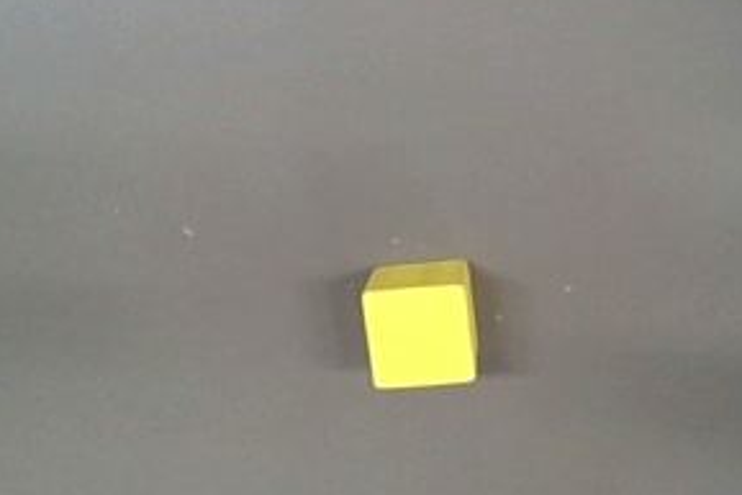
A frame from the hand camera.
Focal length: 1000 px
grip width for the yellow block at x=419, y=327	5.2 centimeters.
